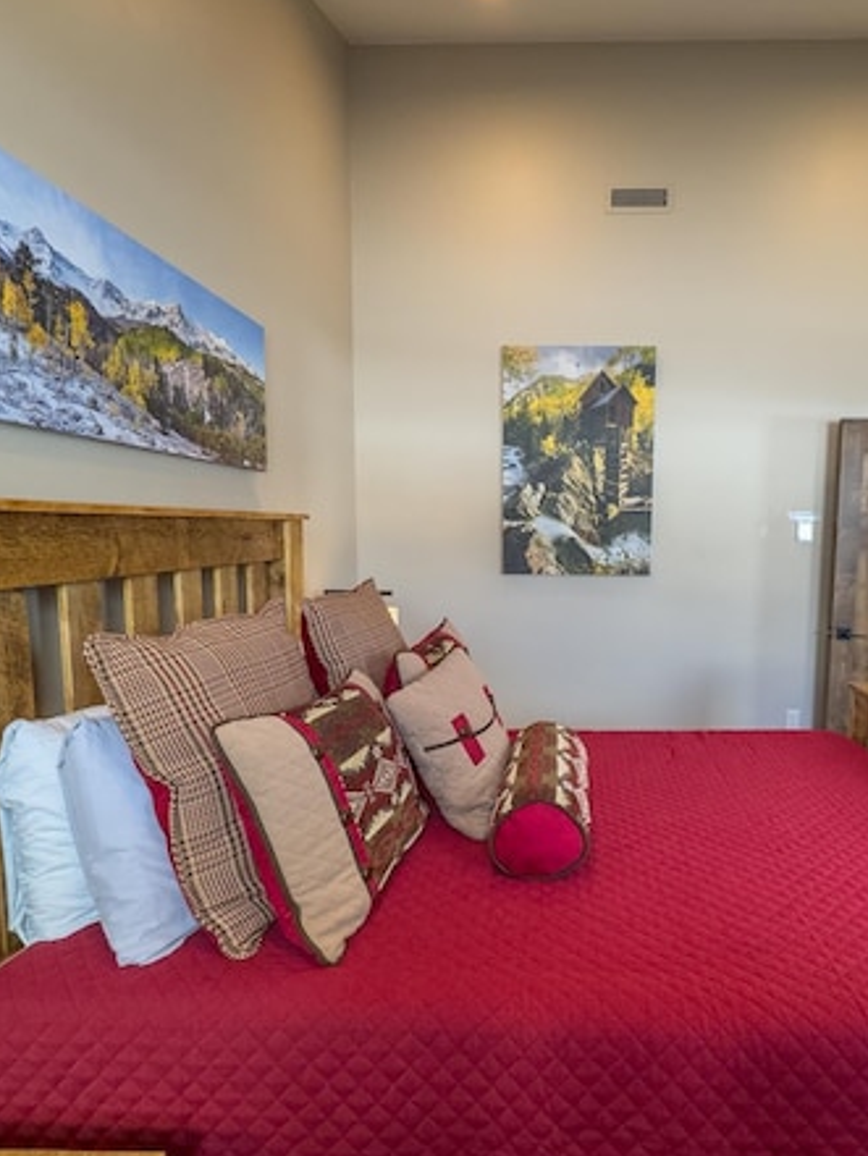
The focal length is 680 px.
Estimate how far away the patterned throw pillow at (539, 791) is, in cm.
131.2
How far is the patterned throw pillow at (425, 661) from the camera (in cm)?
177.6
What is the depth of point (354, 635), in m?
1.783
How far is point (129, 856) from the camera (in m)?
1.070
